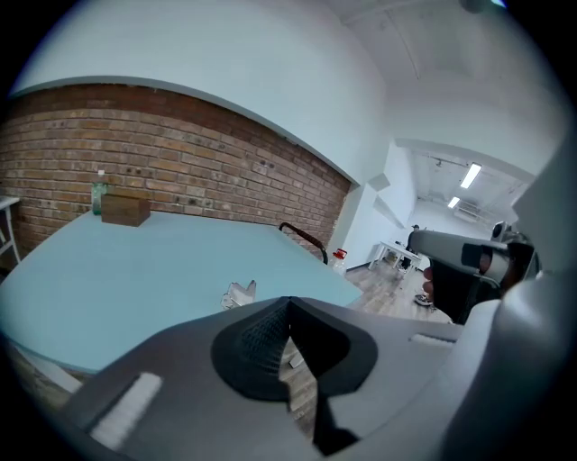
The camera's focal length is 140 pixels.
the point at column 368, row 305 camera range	153 centimetres
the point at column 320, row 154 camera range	94 centimetres
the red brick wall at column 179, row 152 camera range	55 centimetres
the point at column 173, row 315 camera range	20 centimetres
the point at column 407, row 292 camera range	217 centimetres
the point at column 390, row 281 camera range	253 centimetres
